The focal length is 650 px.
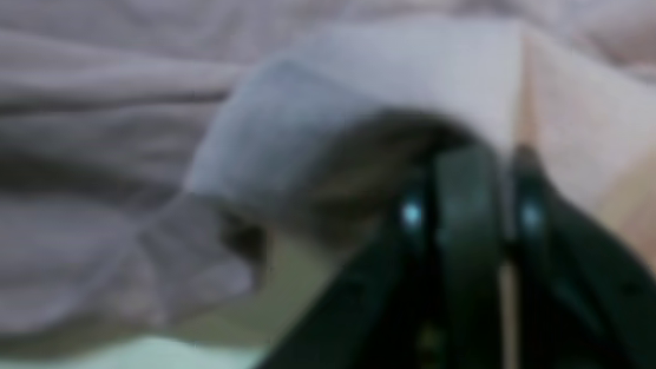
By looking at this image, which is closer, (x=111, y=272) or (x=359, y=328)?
(x=359, y=328)

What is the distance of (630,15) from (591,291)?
12.3 centimetres

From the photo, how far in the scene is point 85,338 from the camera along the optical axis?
203 millimetres

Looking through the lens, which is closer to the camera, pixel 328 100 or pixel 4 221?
pixel 328 100

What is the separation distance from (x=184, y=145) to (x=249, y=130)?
5.9 centimetres

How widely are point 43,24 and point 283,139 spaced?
12.1 cm

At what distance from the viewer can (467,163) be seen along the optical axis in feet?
0.321

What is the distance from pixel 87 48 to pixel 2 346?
8.7 centimetres

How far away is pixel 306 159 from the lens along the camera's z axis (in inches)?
5.12

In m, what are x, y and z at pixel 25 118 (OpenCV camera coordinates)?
(-0.078, -0.017, 0.204)

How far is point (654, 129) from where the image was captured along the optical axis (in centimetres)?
14.4

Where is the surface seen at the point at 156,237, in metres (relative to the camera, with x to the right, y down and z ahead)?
(-0.045, 0.015, 0.198)

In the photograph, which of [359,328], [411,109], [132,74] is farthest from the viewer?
[132,74]

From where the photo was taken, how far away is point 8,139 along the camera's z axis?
20.5 cm

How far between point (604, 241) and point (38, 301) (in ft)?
0.556

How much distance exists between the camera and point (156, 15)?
21.7 cm

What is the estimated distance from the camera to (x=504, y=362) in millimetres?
95

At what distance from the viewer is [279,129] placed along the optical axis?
13.1cm

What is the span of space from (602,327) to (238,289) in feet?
0.426

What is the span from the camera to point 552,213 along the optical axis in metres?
0.093

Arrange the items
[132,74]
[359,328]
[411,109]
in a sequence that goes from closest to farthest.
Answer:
[359,328], [411,109], [132,74]

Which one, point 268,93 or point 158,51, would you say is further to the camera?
point 158,51

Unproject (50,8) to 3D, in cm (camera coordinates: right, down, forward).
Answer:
(-7.8, -5.0, 22.1)
